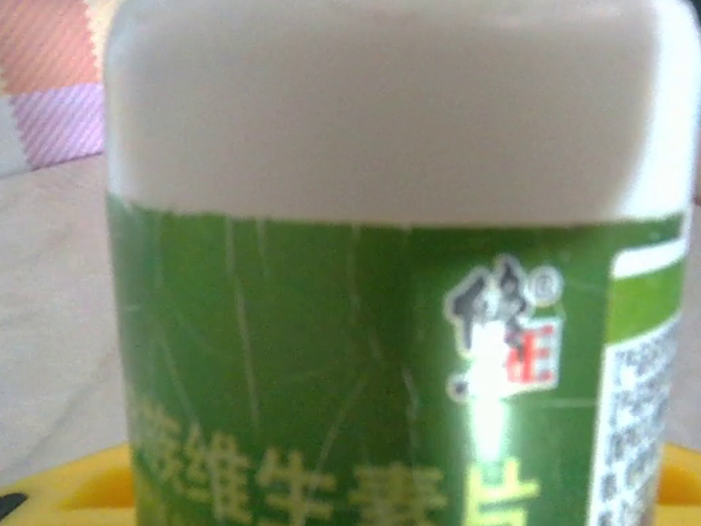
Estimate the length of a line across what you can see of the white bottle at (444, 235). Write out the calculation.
Actual size ~ 5.7 cm
Endpoints: (113, 235), (685, 235)
Size in pixels = 685 - 113 = 572 px
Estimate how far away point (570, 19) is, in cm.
4.4
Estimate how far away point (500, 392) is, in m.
0.045
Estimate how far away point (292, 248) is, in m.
0.045
